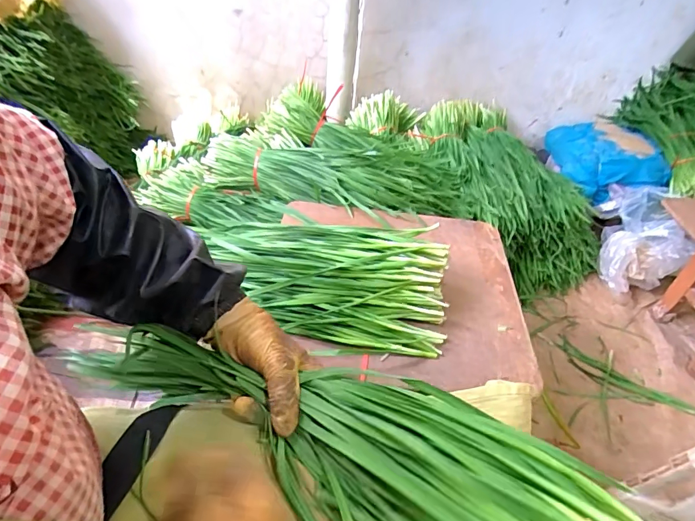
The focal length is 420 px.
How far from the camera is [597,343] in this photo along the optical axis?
1052 mm

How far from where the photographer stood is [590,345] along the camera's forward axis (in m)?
1.049

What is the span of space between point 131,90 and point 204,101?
0.731ft

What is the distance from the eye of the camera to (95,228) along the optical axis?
332mm

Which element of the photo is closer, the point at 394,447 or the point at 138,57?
the point at 394,447

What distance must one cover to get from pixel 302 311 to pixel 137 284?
10.21 inches

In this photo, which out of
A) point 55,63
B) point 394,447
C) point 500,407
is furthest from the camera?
point 55,63

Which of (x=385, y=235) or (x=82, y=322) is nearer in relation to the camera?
(x=82, y=322)

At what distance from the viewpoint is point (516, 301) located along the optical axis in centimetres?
66.4

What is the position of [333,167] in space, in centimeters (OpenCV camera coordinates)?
(-2.7, -18.4, 83.5)

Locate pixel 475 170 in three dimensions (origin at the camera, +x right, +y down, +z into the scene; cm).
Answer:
(32.2, -22.8, 107.3)

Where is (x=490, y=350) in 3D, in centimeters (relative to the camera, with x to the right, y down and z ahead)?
(20.0, 12.6, 59.5)

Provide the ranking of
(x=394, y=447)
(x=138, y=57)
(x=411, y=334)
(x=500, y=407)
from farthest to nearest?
(x=138, y=57)
(x=411, y=334)
(x=500, y=407)
(x=394, y=447)

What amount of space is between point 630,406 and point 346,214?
765mm

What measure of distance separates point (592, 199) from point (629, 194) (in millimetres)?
104

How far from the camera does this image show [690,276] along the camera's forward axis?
42.00 inches

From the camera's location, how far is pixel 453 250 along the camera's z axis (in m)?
0.720

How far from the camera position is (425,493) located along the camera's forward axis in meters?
0.305

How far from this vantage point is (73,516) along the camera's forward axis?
200mm

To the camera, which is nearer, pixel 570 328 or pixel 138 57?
pixel 570 328

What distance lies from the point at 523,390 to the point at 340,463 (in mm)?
182

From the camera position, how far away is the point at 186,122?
4.300ft
